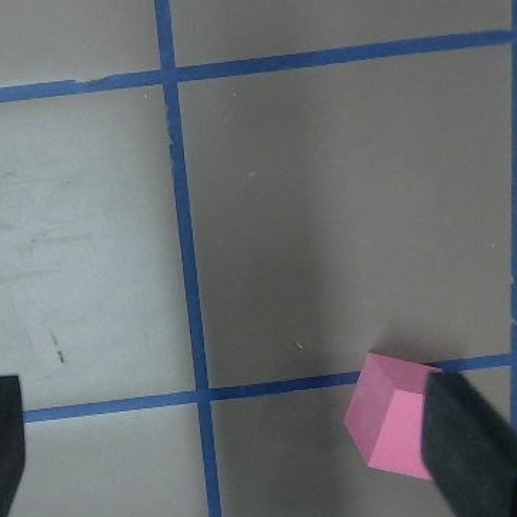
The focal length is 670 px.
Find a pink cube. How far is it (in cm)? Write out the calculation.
Location: (383, 419)
Opposite edges: (383, 468), (406, 362)
Size in pixels = sqrt((406 - 383)^2 + (468 - 362)^2) = 108 px
Actual size ≈ 7.9 cm
Depth = focal length * actual size / size in pixels = 670 * 7.9 / 108 = 49.0 cm
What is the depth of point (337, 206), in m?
0.475
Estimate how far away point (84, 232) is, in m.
0.474
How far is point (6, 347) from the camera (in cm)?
49.1
